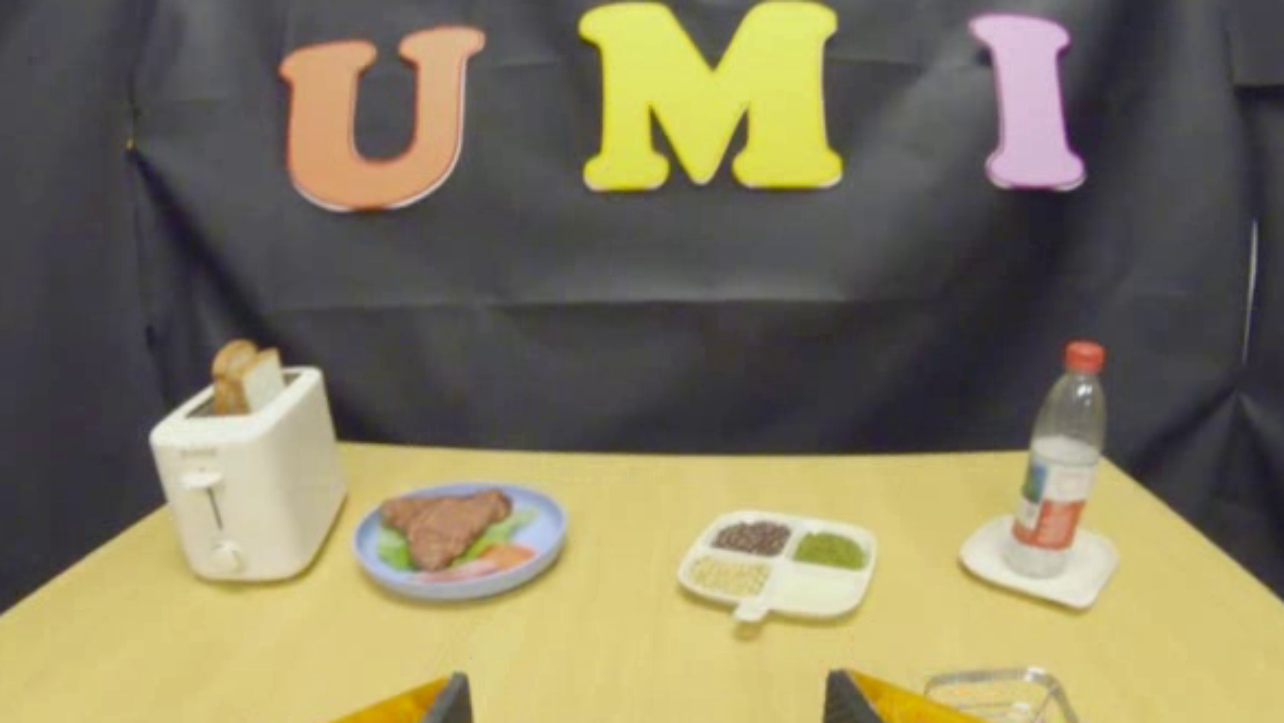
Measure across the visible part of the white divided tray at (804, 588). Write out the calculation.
True span: about 15.6 cm
Edges: (682, 562), (872, 575)
Span in pixels = sqrt((872 - 682)^2 + (575 - 562)^2) = 190 px
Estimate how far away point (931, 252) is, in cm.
88.4
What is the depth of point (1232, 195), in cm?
74.7
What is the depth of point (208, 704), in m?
0.346
